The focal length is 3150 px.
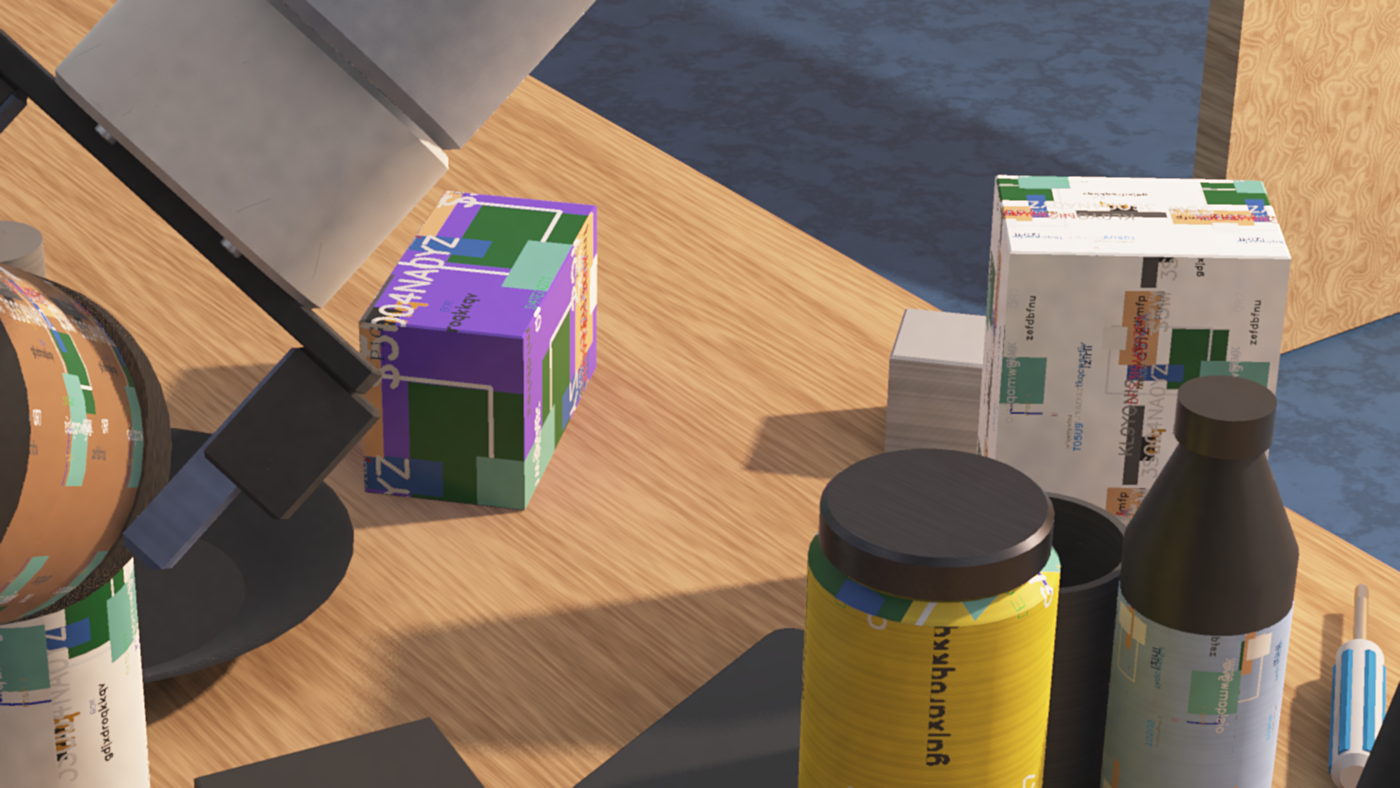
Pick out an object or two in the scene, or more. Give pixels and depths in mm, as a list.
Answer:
- block (935, 382): 1247 mm
- jar (928, 626): 902 mm

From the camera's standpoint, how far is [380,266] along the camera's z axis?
1.415m

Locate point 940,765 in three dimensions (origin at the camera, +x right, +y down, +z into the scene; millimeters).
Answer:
(71, 109, 924)

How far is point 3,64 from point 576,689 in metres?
0.513

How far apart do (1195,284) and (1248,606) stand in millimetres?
155

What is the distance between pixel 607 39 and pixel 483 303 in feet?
7.628

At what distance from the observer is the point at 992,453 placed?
1.117m

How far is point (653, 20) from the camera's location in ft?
11.691

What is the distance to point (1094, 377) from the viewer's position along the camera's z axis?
109.1 centimetres

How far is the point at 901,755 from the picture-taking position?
92.4cm

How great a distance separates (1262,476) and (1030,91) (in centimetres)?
247.2

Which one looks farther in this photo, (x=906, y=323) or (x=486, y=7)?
(x=906, y=323)

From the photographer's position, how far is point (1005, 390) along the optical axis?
3.588 ft

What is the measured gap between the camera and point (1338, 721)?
1077 mm

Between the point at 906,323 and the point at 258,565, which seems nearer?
the point at 258,565

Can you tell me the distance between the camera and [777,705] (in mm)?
1089

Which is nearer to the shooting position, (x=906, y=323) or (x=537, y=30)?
(x=537, y=30)

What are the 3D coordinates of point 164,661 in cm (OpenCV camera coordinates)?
(-19.0, 9.5, 111.5)
